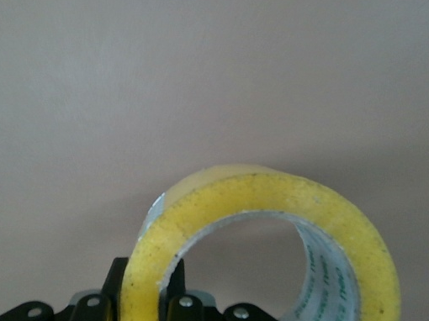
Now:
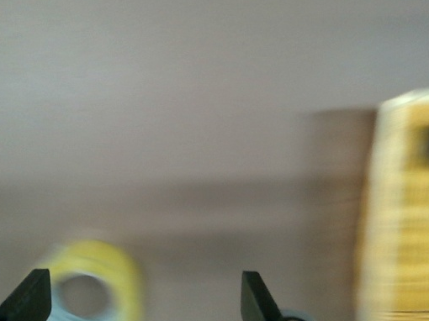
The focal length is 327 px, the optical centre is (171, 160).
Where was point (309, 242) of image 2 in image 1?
out of view
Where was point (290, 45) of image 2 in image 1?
out of view
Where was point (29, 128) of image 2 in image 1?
[85, 33]
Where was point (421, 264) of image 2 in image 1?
out of view
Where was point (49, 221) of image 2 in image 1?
[135, 157]
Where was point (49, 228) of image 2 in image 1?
[137, 166]
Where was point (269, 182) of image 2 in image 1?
out of view
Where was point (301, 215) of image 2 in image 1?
out of view
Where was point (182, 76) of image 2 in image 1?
out of view
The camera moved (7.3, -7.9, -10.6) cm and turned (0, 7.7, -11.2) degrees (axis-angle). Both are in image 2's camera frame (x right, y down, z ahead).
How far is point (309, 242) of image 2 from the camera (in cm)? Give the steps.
Same point in image 1: out of view, so can't triangulate
Estimated depth ≈ 36.6 cm
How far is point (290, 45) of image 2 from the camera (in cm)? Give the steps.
Same point in image 1: out of view, so can't triangulate
Estimated depth ≈ 35.0 cm
